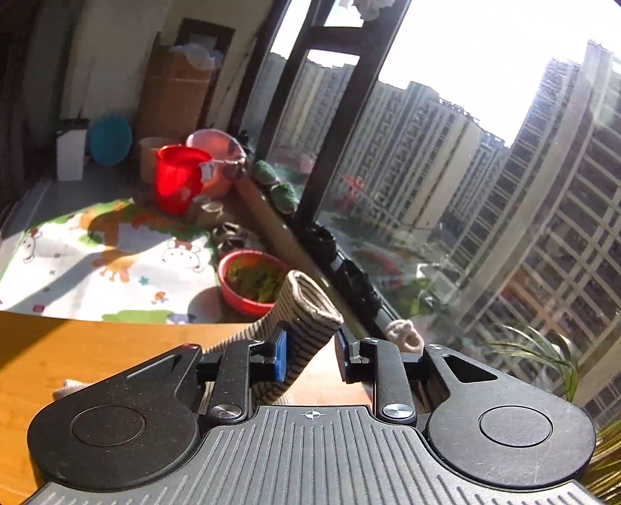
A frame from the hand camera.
How far is the spot at pixel (124, 308) from me, looking through this camera? A rough figure will do. around 36 in
So which is further, the spot at pixel (503, 61) or the spot at pixel (337, 269)? the spot at pixel (337, 269)
At what distance from the camera does the spot at pixel (439, 144) appear? A rough figure will do. around 36 in
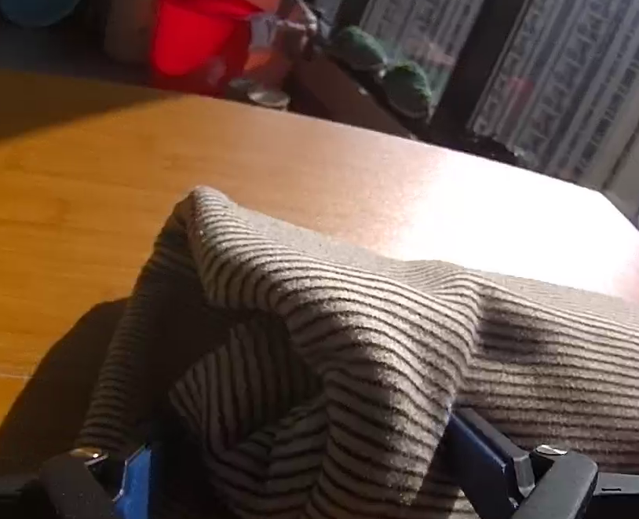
How far is the spot at pixel (174, 43) from me, looking through this camera? A rough figure will do. around 62 in
So which is further, the spot at pixel (398, 398) or the spot at pixel (359, 56)? the spot at pixel (359, 56)
At what distance from the camera does the spot at pixel (257, 67) appear? A rough figure will do. around 70 in
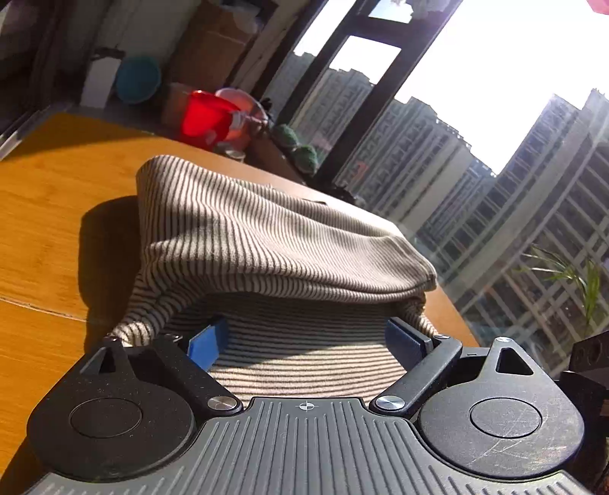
How far is the spot at pixel (118, 82) from me, looking through this camera? A rough figure will do. around 58 in
So which is further, the spot at pixel (176, 135) or the spot at pixel (289, 28)? the spot at pixel (289, 28)
At what distance from the camera does the spot at pixel (244, 102) appear? A rough figure will do. around 75 in
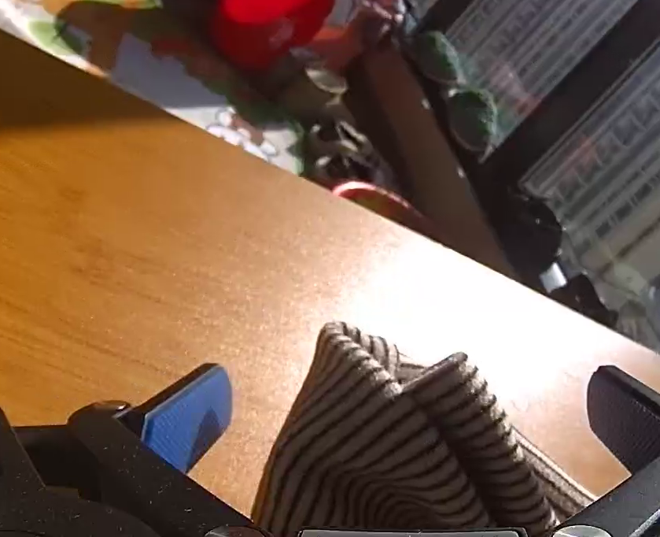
How far is the spot at pixel (71, 366) from me, looking through this camera? A rough figure will do. around 7 in
So which is further, the spot at pixel (7, 364) or the spot at pixel (444, 109)? the spot at pixel (444, 109)
At what distance from the camera does the spot at pixel (601, 83) appear? A rough figure will do. around 47 in
